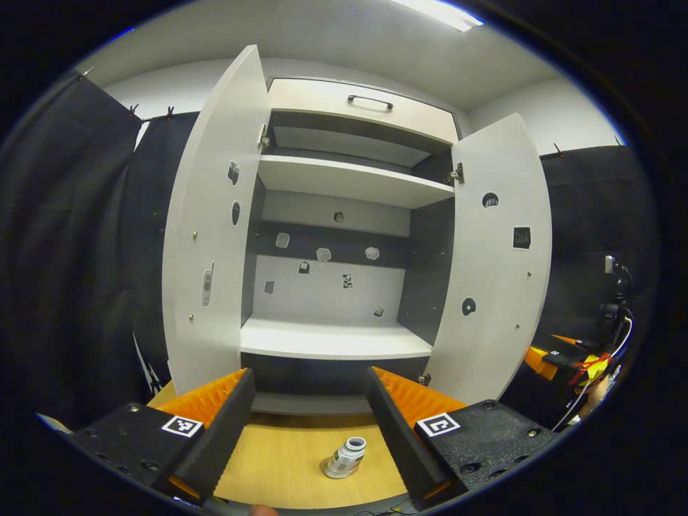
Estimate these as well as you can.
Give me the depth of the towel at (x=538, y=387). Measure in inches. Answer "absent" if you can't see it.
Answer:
absent
At which pixel can you see the cabinet, and how far away, in inches? Answer "absent" if you can't see it.
Answer:
(x=350, y=179), 21.0 inches
